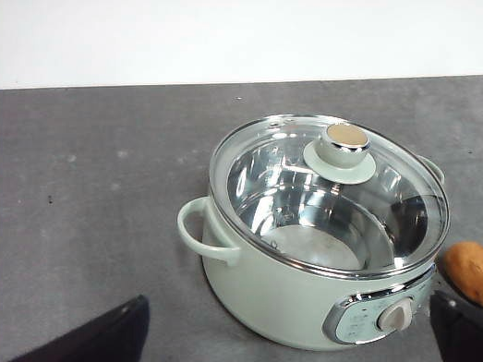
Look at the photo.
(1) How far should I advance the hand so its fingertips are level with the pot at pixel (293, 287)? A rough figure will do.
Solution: 0.19 m
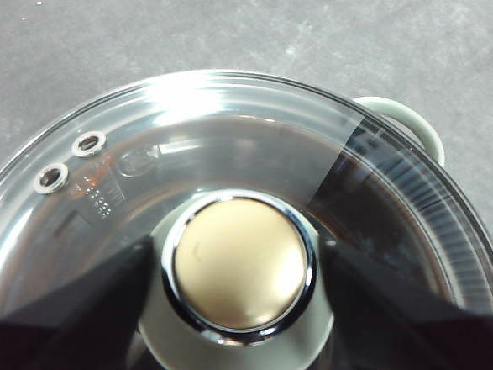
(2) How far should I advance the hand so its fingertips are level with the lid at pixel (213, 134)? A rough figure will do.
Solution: 0.09 m
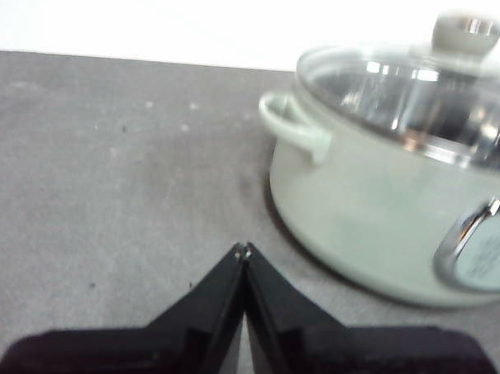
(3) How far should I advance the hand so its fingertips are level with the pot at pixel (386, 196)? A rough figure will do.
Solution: 0.11 m
